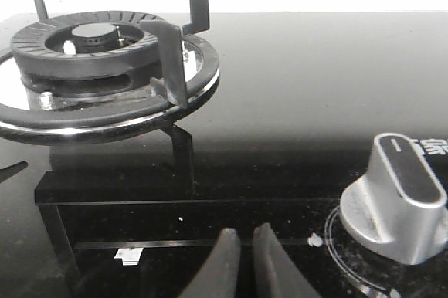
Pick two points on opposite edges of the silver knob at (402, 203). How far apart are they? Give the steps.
True size ≈ 3.8 cm
Opposite edges: (375, 252), (427, 162)
Apparent size = √((427 - 375)² + (252 - 162)²) = 104 px
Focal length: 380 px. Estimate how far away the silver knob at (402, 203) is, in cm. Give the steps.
Depth = focal length · true size / apparent size = 380 · 3.8 / 104 = 13.9 cm
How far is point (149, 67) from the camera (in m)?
0.272
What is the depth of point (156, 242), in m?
0.165
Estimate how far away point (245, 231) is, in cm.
16.8
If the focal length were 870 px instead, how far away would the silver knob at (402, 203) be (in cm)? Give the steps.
Depth = focal length · true size / apparent size = 870 · 3.8 / 104 = 31.8 cm
